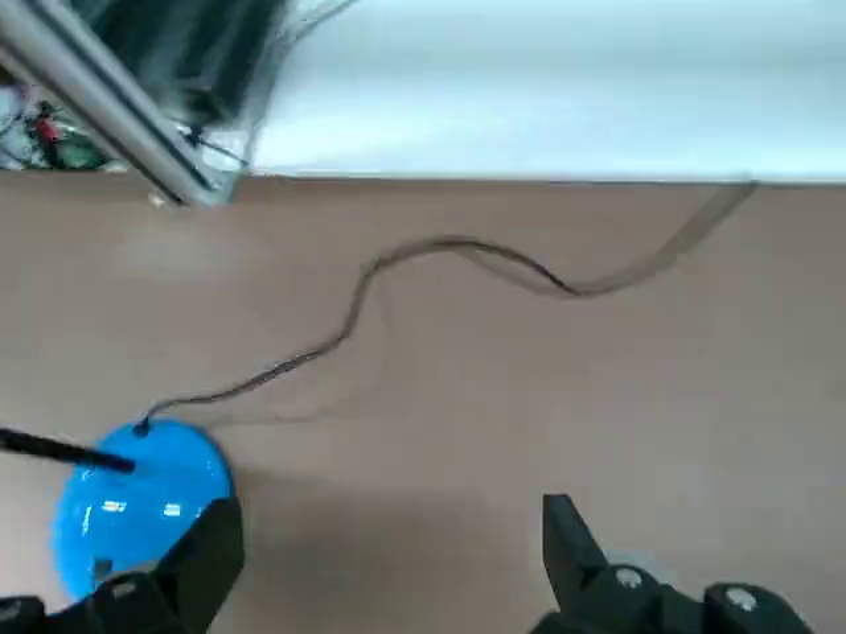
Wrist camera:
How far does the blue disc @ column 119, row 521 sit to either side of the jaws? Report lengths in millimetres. left by 206 millimetres
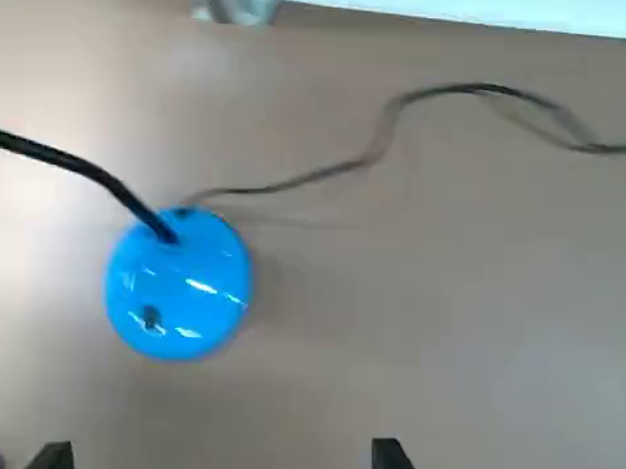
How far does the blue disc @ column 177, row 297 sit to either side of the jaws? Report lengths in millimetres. left by 57 millimetres
